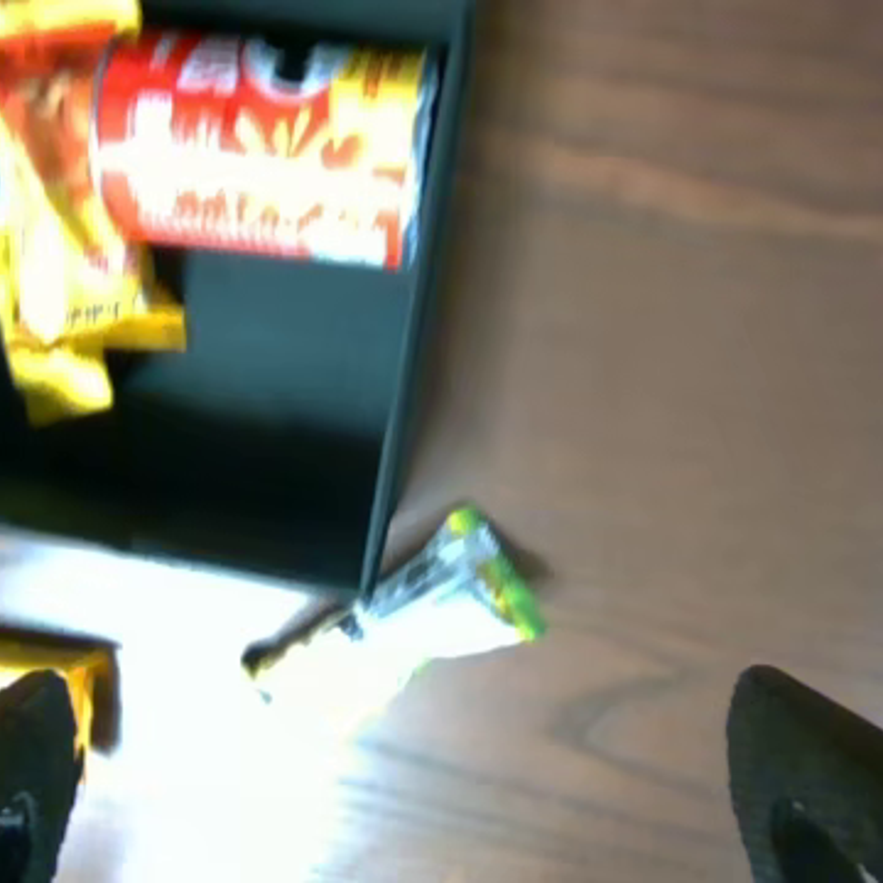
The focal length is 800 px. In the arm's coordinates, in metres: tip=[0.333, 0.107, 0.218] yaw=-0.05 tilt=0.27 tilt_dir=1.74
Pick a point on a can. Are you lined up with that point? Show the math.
Can: pixel (258, 138)
Where the gripper would land: (427, 431)
Error right in the image ≈ -0.050 m
Error up in the image ≈ 0.099 m
Image right, in the arm's axes = (cos(yaw), sin(yaw)) = (cos(-0.05), sin(-0.05)) = (0.999, -0.050)
Image up, in the arm's axes = (-sin(yaw), cos(yaw)) = (0.050, 0.999)
Move = error right × image right + error up × image up = -0.050 × (0.999, -0.050) + 0.099 × (0.050, 0.999) = (-0.045, 0.101) m
New position = tip + move = (0.333, 0.107) + (-0.045, 0.101) = (0.288, 0.208) m
Distance to move = √((-0.045)² + 0.101²) = 0.111 m
Lined up (within 0.02 m)? 0.111 ≥ 0.02, so no
